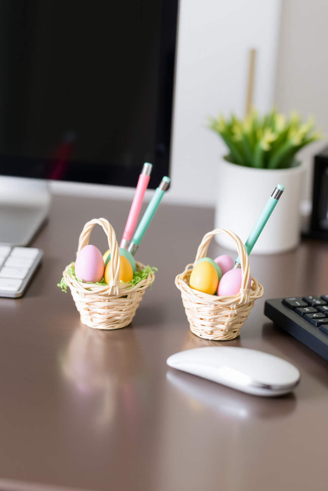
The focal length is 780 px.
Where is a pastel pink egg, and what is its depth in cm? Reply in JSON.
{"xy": [90, 264], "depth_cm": 70.1}
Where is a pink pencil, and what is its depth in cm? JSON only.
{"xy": [136, 205], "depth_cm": 74.4}
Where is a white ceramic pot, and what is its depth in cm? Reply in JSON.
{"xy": [252, 202], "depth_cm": 92.1}
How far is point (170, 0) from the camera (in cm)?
83.8
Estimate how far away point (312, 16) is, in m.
1.260
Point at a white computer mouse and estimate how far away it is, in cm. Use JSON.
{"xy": [239, 369], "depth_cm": 62.7}
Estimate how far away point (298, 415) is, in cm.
62.0
